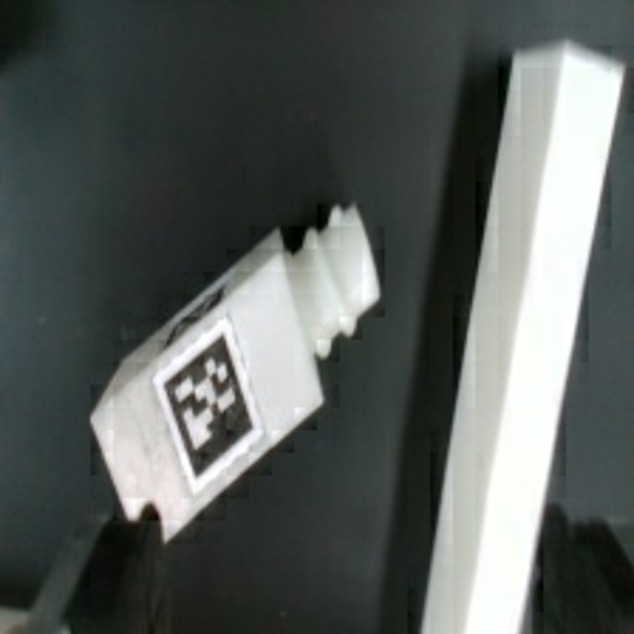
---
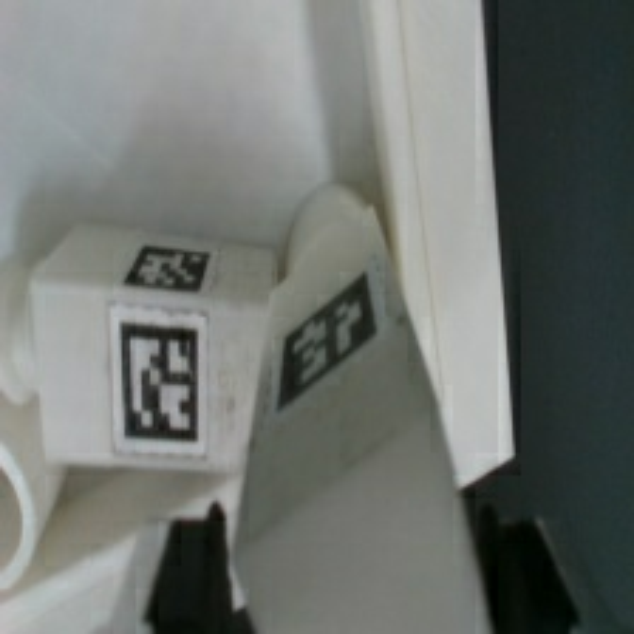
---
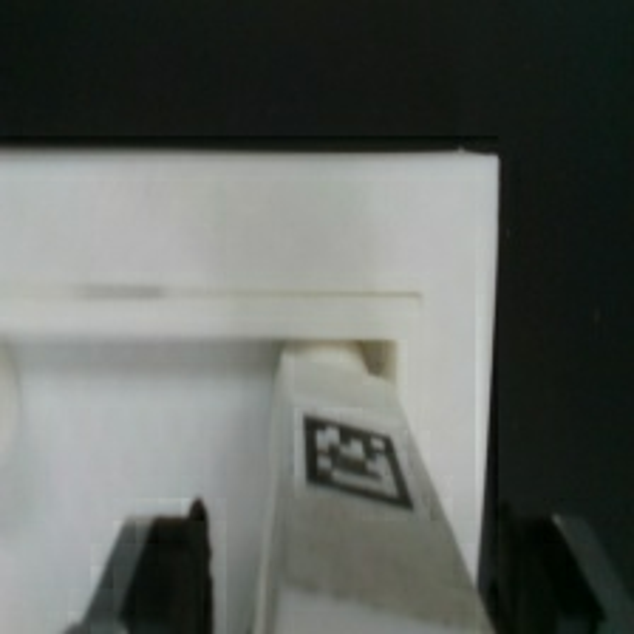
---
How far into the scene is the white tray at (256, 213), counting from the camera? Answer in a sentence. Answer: That's 4.6 in.
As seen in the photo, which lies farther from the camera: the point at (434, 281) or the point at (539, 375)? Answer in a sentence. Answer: The point at (539, 375) is farther.
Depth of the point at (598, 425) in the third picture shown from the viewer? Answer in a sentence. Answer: The depth is 6.3 in.
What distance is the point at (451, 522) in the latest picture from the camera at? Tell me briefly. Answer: Roughly 5.1 in.
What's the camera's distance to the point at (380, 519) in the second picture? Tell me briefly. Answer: 2.5 in.
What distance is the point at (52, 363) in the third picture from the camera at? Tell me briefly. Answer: 5.8 in, roughly.
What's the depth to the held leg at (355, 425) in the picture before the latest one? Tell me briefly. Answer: About 2.6 in.
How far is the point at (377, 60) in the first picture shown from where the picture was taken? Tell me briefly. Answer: Around 6.1 in.
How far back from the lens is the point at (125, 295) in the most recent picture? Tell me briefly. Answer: Maybe 4.6 in.
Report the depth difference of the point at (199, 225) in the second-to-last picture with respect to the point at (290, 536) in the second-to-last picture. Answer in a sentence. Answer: My estimate is 3.3 in.
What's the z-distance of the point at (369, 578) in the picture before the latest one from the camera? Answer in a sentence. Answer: That's 2.6 in.
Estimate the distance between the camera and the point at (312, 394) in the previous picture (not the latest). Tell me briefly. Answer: Close to 3.1 in.
